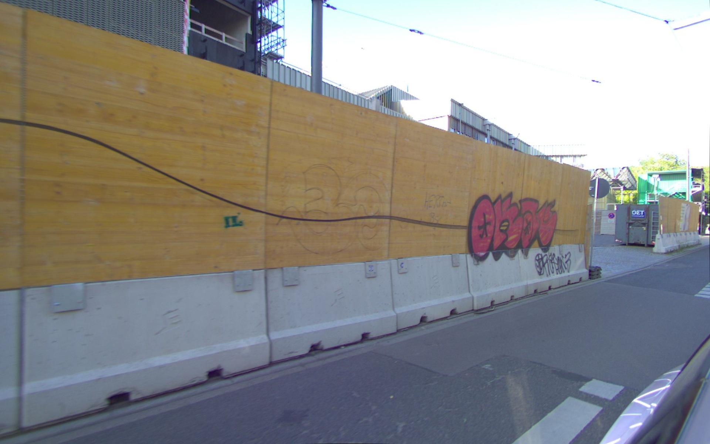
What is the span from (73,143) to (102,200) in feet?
1.60

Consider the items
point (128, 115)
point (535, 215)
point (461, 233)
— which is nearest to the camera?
point (128, 115)

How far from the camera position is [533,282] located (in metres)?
8.07

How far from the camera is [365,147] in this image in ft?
16.3

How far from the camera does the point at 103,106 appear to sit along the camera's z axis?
10.1 ft

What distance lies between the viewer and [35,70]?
277cm

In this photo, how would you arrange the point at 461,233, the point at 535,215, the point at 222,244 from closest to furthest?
the point at 222,244, the point at 461,233, the point at 535,215

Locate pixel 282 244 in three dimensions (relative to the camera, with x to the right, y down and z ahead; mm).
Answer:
(-781, 296, 4243)

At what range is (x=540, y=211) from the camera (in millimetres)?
8502

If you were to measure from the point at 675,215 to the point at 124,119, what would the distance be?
27835 millimetres

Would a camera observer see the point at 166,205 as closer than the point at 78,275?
No

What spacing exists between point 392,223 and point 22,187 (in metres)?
4.09

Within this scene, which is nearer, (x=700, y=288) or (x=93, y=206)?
(x=93, y=206)

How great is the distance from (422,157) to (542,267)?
489cm

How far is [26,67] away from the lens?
108 inches

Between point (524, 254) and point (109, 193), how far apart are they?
769cm

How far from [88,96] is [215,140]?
1065mm

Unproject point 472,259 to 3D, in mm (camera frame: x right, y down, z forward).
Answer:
(2238, 746, 6726)

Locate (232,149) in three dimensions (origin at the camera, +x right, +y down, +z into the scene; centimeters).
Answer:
(-123, -69, 384)

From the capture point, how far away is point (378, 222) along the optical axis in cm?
523

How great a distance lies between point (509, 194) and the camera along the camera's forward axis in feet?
24.4

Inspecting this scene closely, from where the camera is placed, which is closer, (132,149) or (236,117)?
(132,149)

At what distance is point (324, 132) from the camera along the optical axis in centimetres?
453
